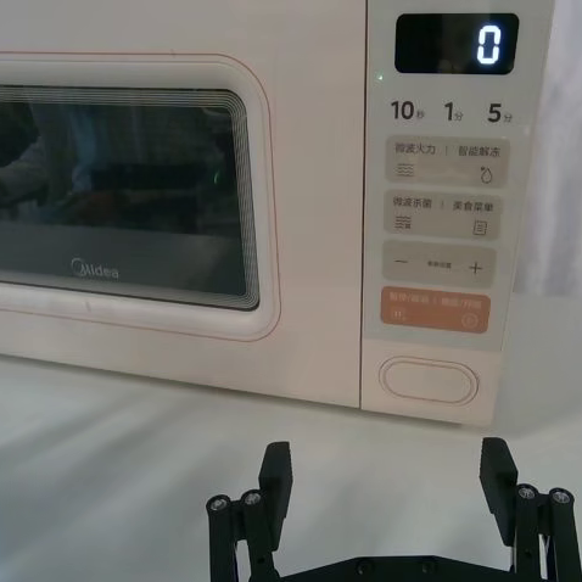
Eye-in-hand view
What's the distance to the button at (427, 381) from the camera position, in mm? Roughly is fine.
277 millimeters
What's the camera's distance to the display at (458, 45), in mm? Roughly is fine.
205 millimeters
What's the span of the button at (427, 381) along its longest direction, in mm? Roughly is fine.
57 millimeters
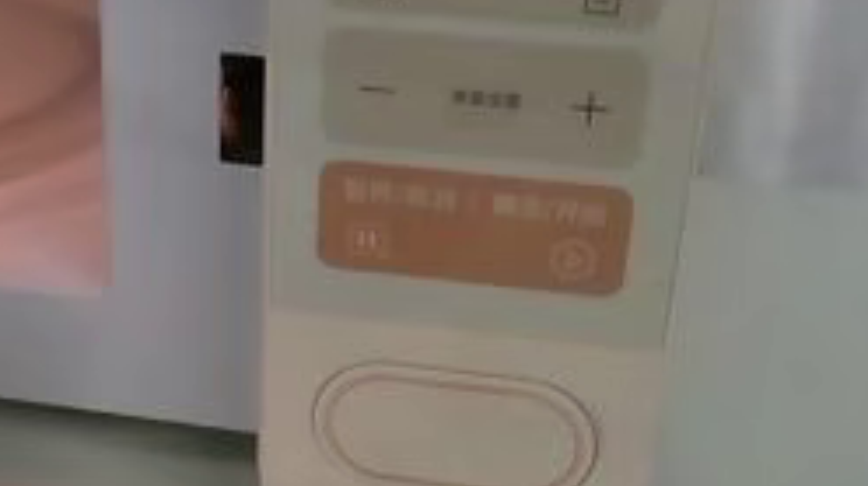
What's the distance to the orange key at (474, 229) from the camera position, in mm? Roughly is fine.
257 millimeters
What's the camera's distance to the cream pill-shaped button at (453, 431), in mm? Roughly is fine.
276 millimeters
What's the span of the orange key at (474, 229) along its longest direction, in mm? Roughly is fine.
57 millimeters
